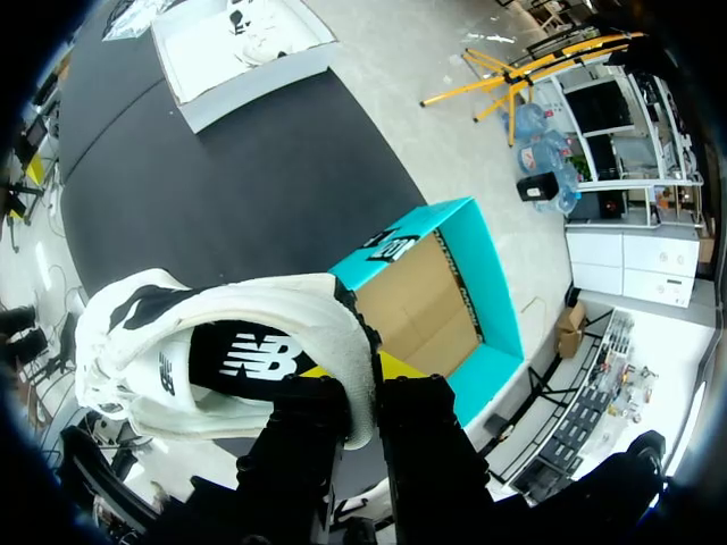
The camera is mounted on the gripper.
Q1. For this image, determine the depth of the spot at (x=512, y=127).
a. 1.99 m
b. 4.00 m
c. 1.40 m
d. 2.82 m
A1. c.

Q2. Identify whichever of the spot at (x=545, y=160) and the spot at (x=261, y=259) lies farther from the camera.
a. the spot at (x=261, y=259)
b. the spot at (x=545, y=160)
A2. b.

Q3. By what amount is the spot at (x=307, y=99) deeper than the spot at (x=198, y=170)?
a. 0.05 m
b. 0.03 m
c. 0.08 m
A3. a.

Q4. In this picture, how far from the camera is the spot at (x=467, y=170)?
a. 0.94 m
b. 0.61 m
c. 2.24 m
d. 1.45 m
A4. d.

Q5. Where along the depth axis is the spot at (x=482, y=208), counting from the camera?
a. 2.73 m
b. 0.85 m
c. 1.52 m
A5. c.

